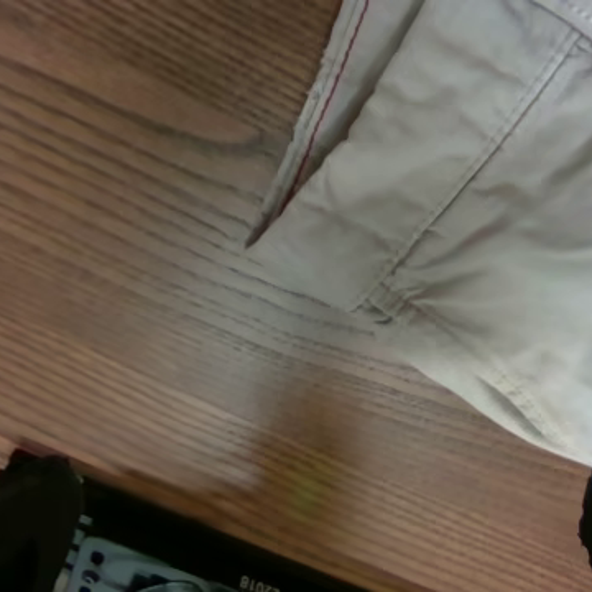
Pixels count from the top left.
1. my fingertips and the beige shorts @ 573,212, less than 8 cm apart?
no
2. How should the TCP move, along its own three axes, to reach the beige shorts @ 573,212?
7.8 cm to the right, 2.1 cm up and 9.5 cm forward
